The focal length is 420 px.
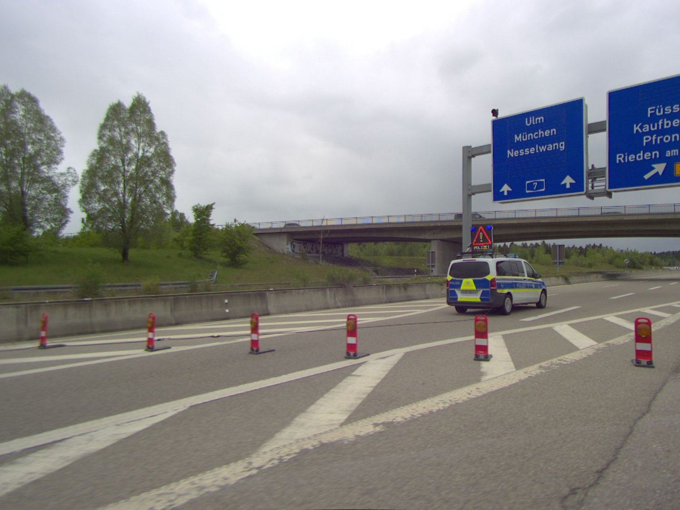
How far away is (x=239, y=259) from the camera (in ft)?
166

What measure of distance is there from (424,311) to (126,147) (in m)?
32.3

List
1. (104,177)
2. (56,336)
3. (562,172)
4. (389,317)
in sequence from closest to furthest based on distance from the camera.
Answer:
1. (56,336)
2. (389,317)
3. (562,172)
4. (104,177)

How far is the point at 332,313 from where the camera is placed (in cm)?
1525

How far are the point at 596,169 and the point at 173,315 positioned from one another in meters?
22.6

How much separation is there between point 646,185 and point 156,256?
4217 cm

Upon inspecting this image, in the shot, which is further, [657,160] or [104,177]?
[104,177]

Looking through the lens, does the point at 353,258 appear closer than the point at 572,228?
No

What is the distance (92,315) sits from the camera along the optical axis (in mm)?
11399

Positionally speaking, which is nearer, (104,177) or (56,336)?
(56,336)

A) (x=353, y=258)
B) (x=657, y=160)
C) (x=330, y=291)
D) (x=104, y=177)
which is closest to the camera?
(x=330, y=291)

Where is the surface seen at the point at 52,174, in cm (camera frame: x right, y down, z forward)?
(-2349, -631, 3536)

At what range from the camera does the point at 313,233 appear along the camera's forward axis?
68569mm

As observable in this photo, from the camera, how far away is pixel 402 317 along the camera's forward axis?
1358cm

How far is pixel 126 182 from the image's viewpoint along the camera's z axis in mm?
38004

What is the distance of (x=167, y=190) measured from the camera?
38.6 metres

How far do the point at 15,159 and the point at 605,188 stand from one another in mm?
41270

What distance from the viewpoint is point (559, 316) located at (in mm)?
13057

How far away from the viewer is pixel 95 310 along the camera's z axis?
11485 mm

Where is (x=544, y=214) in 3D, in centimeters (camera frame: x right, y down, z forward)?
(2656, -506, 5321)

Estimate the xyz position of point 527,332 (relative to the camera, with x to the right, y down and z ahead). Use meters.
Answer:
(4.45, 1.78, 9.72)

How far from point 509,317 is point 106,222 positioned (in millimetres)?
33238

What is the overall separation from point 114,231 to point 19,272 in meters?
10.3
